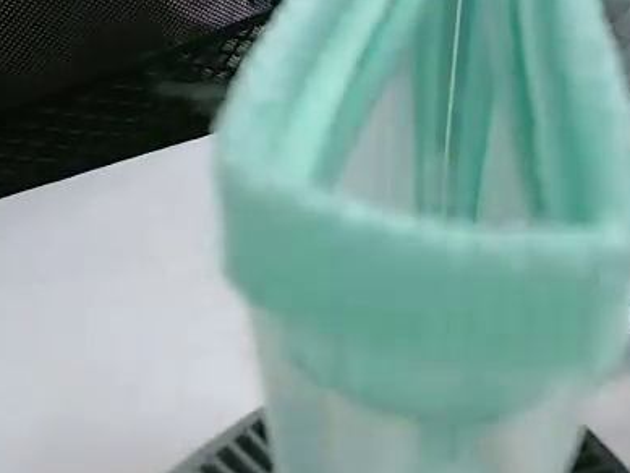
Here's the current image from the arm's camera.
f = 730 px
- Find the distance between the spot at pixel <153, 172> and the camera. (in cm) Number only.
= 42.7
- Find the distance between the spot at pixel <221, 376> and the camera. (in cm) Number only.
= 30.9
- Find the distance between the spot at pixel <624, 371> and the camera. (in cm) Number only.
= 28.7
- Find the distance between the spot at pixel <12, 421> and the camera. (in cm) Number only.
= 31.0
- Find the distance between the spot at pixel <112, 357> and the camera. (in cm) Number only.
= 32.7
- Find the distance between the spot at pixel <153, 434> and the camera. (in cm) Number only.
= 29.3
